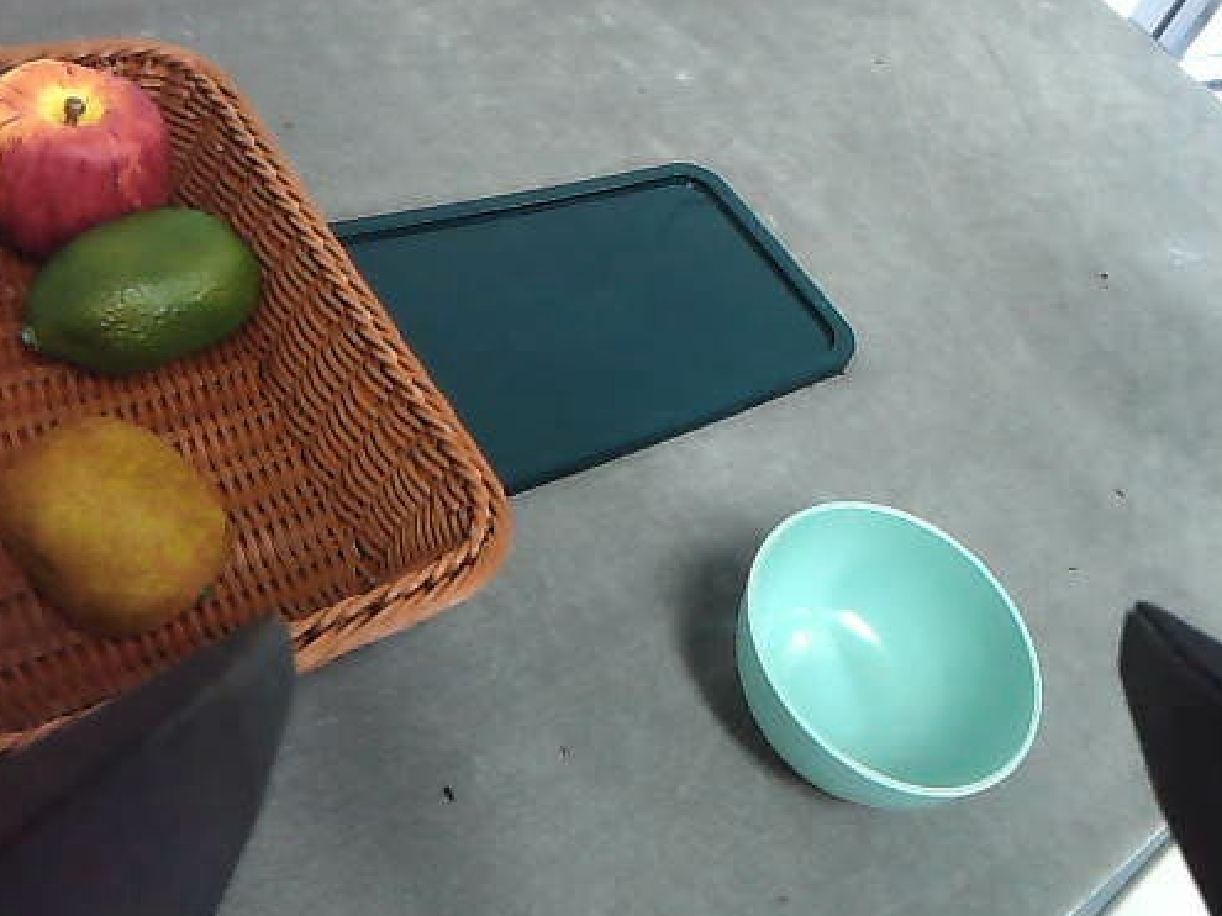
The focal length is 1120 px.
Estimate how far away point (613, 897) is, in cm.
37.5
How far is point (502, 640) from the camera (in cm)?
42.4
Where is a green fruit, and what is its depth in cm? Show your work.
Position in the image: (154, 285)
Edges: (109, 224), (164, 361)
Size in pixels = √((164 − 109)² + (361 − 224)²) = 148 px
Physical size ≈ 5.3 cm
Distance from the camera = focal length × physical size / size in pixels = 1120 × 5.3 / 148 = 40.1 cm
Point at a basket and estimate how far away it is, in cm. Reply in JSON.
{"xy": [366, 507], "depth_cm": 41.3}
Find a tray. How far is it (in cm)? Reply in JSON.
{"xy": [591, 319], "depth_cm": 55.0}
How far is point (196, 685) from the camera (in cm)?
10.4
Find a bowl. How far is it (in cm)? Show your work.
Position in the image: (887, 665)
Edges: (889, 509), (889, 806)
Size in pixels = 806 − 509 = 297 px
Physical size ≈ 11.9 cm
Distance from the camera = focal length × physical size / size in pixels = 1120 × 11.9 / 297 = 44.9 cm
